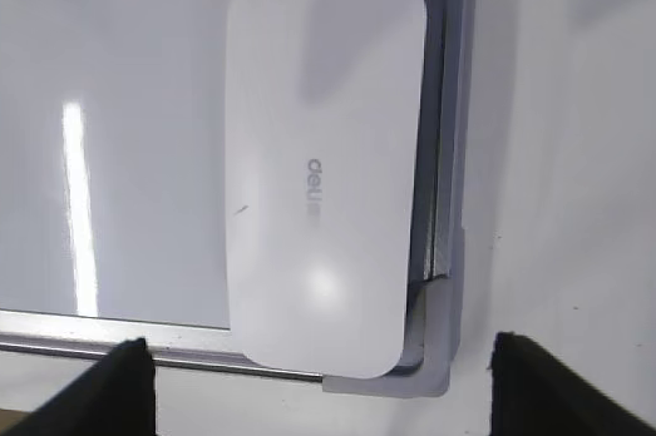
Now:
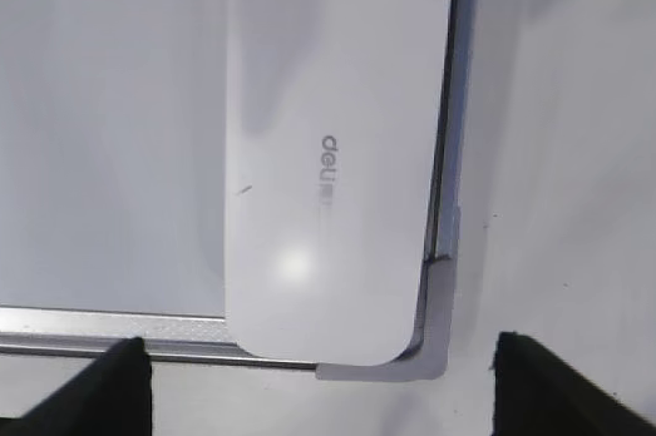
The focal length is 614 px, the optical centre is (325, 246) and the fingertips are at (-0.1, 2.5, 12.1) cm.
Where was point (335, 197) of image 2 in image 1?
[322, 215]
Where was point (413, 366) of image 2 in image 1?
[414, 382]
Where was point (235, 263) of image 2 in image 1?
[237, 278]
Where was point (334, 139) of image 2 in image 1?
[318, 162]
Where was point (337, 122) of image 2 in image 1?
[320, 146]
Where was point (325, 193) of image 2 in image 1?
[312, 212]
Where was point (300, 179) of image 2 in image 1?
[289, 199]
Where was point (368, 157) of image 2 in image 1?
[349, 177]
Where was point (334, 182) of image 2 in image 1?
[320, 201]
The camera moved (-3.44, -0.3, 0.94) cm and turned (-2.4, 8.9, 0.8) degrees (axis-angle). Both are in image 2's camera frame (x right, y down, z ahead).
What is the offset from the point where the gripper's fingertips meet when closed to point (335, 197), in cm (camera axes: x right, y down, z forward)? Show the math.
Same point in image 1: (322, 215)
Lens distortion: small
With the camera's turn undone = (322, 215) rotated by (2.4, -8.9, -0.8) degrees = (225, 189)
Shift in x = 225 − 335 = -110 px
Pixels from centre = 225 − 325 = -100 px
Depth = (focal length × move right − pixels from centre × move ahead) / shift = (614 × (-3.44) − (-100) × 0.94) / (-110) = (-2112.16 − (-94)) / (-110) = -2018.16 / (-110) = 18.3 cm
Right of the camera = (x − centre x) × depth / focal length = (335 − 325) × 18.3 / 614 = 0.3 cm
Down from the camera = (y − centre y) × depth / focal length = (197 − 246) × 18.3 / 614 = -1.5 cm
Offset = (right, down, depth) − fingertips = (0.3, -1.5, 18.3) − (-0.1, 2.5, 12.1) = (0.4, -4.0, 6.2) cm
Would closing now pinch that exact spot? no
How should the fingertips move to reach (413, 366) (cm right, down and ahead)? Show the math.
Same point in image 1: (414, 382)
Lens distortion: small
With the camera's turn undone = (414, 382) rotated by (2.4, -8.9, -0.8) degrees = (319, 353)
Shift in x = 319 − 413 = -94 px
Pixels from centre = 319 − 325 = -6 px
Depth = (focal length × move right − pixels from centre × move ahead) / shift = (614 × (-3.44) − (-6) × 0.94) / (-94) = (-2112.16 − (-5.64)) / (-94) = -2106.52 / (-94) = 22.4 cm
Right of the camera = (x − centre x) × depth / focal length = (413 − 325) × 22.4 / 614 = 3.2 cm
Down from the camera = (y − centre y) × depth / focal length = (366 − 246) × 22.4 / 614 = 4.4 cm
Offset = (right, down, depth) − fingertips = (3.2, 4.4, 22.4) − (-0.1, 2.5, 12.1) = (3.3, 1.9, 10.3) cm
Would closing now pinch that exact spot? no
